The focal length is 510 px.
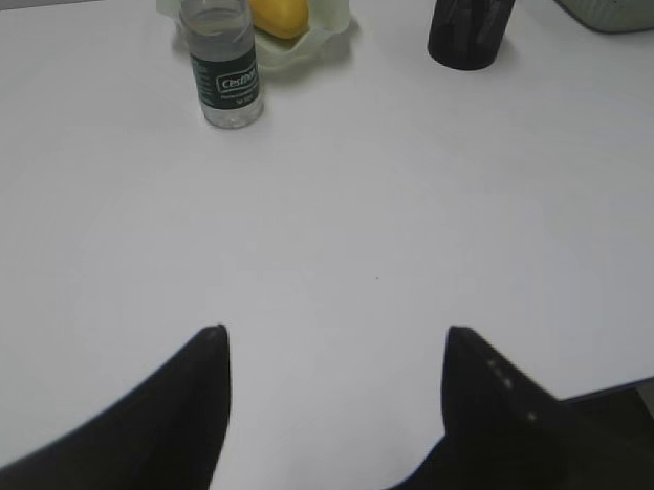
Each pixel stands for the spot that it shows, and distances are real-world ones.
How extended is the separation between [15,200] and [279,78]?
0.900 feet

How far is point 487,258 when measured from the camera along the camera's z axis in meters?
0.414

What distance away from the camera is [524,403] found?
0.085 m

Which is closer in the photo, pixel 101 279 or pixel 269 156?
pixel 101 279

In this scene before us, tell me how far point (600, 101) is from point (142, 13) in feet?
1.703

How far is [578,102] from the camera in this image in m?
0.529

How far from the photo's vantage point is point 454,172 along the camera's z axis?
1.532 feet

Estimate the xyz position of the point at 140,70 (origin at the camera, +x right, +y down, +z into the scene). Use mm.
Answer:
(-196, -184, 540)

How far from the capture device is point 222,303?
15.11 inches

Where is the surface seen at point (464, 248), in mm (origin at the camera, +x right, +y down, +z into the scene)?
(111, 3, 418)

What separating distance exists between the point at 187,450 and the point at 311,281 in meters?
0.305

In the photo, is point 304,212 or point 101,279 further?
point 304,212

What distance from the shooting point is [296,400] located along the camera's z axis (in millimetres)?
344

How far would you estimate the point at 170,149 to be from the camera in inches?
18.70

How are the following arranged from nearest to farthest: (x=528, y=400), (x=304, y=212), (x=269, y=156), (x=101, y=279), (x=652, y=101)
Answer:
(x=528, y=400) < (x=101, y=279) < (x=304, y=212) < (x=269, y=156) < (x=652, y=101)

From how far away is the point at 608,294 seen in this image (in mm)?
397

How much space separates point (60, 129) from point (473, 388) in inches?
19.56

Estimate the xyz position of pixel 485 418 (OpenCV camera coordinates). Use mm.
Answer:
(28, 31, 93)

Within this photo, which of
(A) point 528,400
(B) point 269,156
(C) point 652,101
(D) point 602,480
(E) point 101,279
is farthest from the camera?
(C) point 652,101

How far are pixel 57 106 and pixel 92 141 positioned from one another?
6.8cm

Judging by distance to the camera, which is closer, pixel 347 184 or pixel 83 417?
pixel 83 417

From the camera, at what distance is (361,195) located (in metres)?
0.448

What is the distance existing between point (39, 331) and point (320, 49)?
1.299 feet
